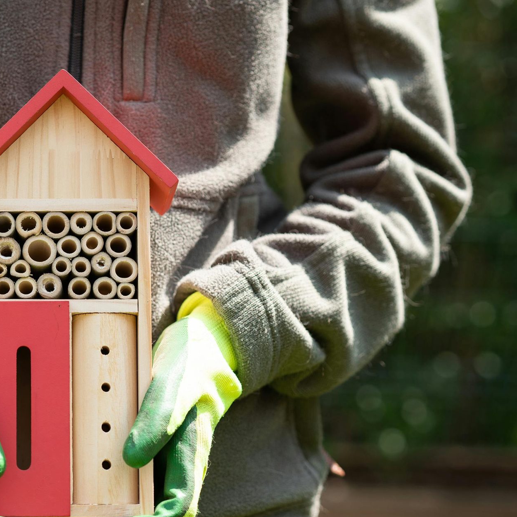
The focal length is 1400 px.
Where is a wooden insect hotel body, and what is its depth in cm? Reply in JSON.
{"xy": [64, 303], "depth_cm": 85.5}
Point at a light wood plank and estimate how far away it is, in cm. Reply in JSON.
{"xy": [145, 330], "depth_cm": 85.4}
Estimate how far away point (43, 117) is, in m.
0.875
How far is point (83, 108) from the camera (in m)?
0.863
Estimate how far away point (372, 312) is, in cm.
96.3
